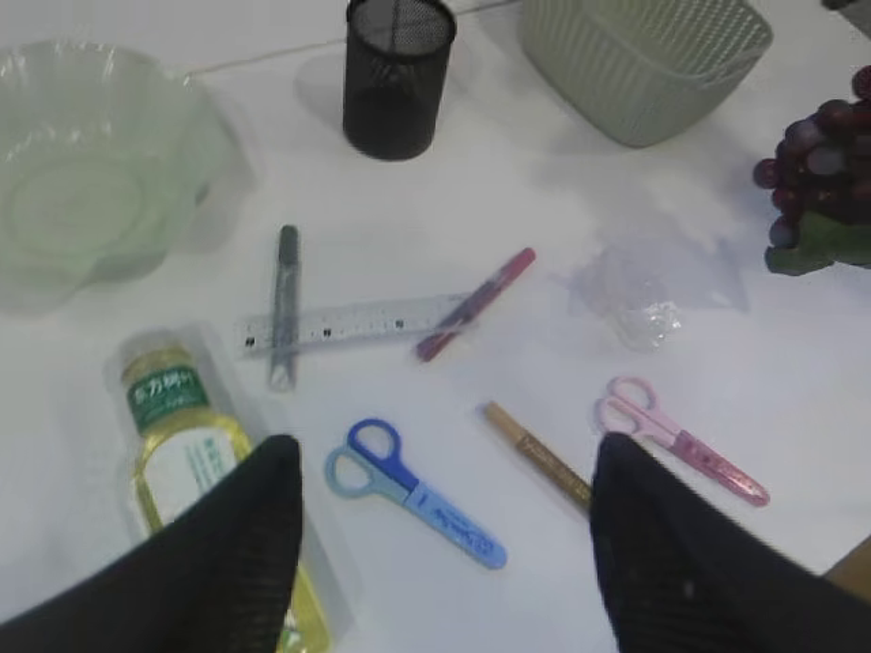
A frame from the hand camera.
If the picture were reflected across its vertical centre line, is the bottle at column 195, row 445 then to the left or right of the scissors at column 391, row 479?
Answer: Right
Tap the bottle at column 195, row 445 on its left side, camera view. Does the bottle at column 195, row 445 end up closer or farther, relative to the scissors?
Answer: Closer
